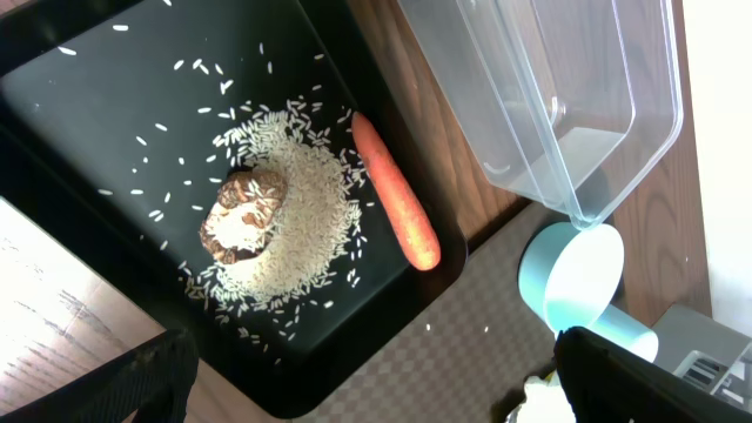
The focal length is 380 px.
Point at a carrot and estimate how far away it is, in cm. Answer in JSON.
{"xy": [408, 219], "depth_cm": 28.7}
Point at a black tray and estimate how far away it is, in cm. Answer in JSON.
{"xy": [87, 100], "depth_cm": 19.8}
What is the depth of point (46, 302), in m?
0.216
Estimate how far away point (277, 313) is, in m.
0.283
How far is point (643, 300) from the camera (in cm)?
55.6
